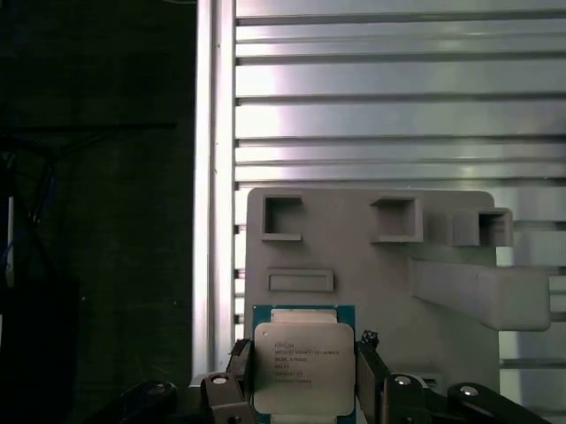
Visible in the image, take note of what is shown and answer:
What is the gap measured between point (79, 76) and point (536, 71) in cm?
136.2

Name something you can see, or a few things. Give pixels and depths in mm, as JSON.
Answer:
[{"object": "cpu", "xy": [302, 372], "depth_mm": 148}, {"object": "grey fixture", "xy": [354, 266], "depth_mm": 305}]

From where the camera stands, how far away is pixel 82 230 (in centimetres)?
117.8

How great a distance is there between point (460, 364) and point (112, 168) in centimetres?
119.0

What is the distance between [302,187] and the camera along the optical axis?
321 millimetres

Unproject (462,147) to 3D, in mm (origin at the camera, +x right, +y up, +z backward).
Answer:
(165, 63, -318)

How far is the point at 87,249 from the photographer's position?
1.171 m

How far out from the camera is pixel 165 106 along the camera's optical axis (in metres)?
1.199

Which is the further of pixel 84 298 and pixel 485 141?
pixel 84 298

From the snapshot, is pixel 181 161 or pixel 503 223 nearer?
pixel 503 223

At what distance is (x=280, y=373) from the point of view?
0.148m

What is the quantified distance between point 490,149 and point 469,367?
0.636 feet

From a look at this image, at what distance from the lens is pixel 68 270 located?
3.831 feet

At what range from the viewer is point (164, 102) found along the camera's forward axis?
1.200m

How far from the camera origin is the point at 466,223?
0.278 metres

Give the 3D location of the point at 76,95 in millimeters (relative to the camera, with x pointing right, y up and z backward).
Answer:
(-722, 426, -1218)

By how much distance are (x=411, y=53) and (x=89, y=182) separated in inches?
45.81

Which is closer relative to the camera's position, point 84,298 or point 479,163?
point 479,163
